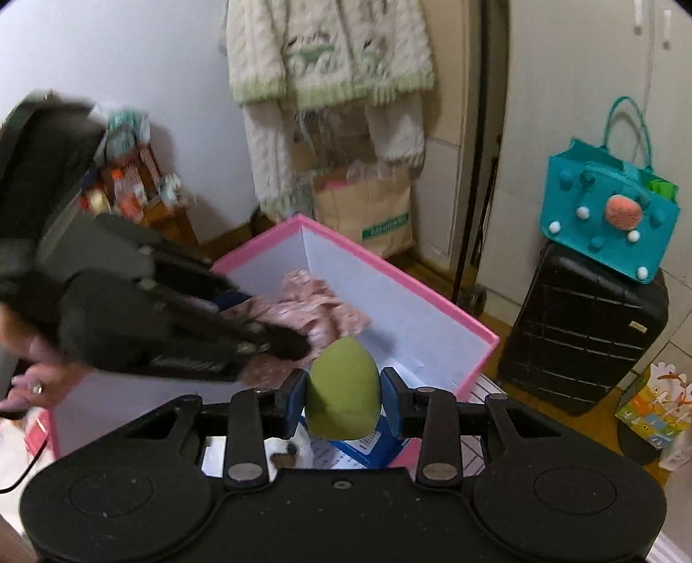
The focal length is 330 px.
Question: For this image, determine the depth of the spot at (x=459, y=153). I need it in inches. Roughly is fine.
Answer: The spot at (x=459, y=153) sits about 39 in away.

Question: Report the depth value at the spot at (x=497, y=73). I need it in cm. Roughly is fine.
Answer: It's roughly 69 cm from the lens.

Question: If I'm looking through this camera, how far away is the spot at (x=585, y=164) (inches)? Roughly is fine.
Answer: I'd say 19 in.

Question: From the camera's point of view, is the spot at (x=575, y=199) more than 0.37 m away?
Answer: Yes

